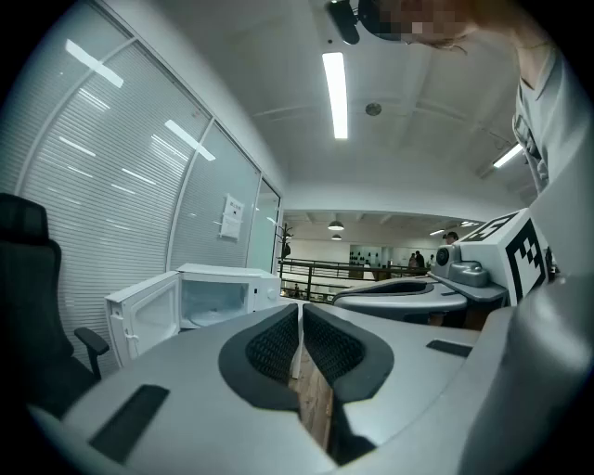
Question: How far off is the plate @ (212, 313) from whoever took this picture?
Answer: I'd say 0.56 metres.

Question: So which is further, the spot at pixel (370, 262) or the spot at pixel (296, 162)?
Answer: Farther: the spot at pixel (370, 262)

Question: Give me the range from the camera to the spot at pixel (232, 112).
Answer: It's 1.24 metres away.

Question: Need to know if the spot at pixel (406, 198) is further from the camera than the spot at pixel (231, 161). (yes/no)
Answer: yes

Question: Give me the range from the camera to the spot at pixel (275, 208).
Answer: I'd say 2.71 metres.

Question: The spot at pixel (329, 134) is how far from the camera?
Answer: I'd say 2.31 metres.

